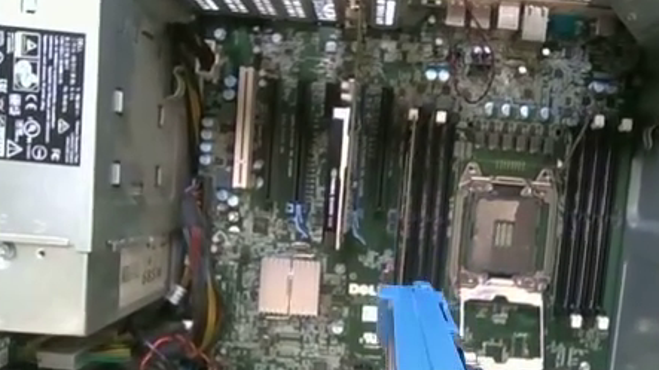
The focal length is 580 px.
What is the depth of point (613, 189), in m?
0.440
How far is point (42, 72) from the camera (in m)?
0.280
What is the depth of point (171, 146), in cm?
39.0
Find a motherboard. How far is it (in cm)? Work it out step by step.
Pixel: (449, 158)
Edge pixels: (208, 199), (619, 220)
Size in the image = √((619 - 208)² + (220 - 199)²) = 412 px
Real size ≈ 31.0 cm
Distance = focal length × real size / size in the image = 580 × 31.0 / 412 = 43.6 cm
